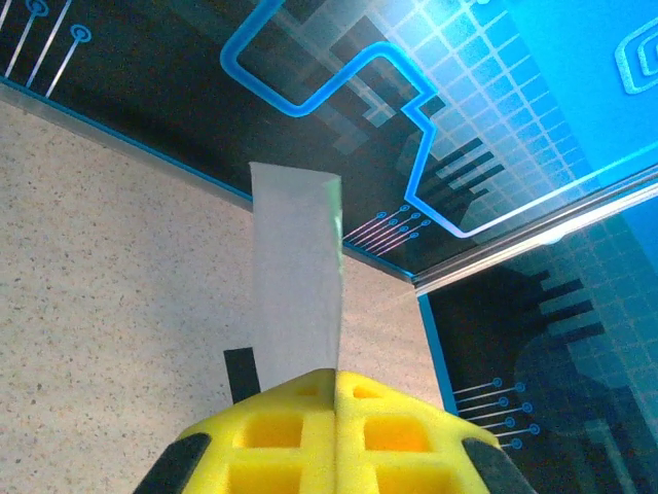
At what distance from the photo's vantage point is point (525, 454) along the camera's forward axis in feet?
2.339

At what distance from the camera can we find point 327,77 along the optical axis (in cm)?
47.2

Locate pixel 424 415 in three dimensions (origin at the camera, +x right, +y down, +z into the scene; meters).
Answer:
(0.017, 0.030, 0.070)

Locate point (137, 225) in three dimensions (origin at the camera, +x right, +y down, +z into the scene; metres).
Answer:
(-0.213, -0.023, 0.443)

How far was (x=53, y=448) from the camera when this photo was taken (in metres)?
0.305

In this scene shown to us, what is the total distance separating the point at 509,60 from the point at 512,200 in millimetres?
312

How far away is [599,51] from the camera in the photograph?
48.8 centimetres

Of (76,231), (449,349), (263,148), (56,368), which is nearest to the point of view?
(56,368)

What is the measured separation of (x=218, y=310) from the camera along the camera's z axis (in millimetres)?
475

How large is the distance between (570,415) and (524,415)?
0.248ft

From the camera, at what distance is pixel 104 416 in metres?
0.339

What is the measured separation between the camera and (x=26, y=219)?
0.360 meters

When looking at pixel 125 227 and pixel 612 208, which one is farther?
pixel 612 208

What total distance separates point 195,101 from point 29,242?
235 mm

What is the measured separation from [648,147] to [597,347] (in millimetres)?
344

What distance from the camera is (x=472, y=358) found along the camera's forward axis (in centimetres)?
83.6

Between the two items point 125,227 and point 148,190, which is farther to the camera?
point 148,190

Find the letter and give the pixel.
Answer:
(299,279)
